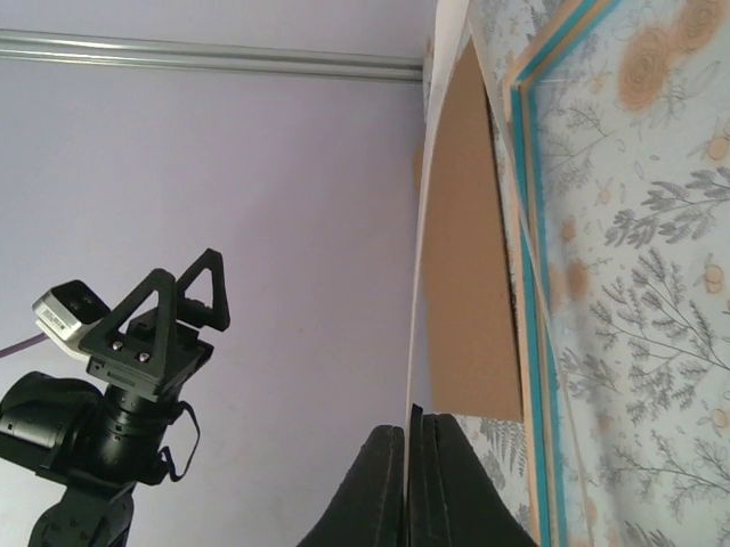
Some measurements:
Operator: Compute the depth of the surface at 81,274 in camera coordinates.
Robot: 72.0 cm.
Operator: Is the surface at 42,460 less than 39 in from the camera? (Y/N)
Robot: Y.
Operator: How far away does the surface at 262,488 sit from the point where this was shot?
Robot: 73.6 cm.
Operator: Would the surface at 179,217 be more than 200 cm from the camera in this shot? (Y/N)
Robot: N.
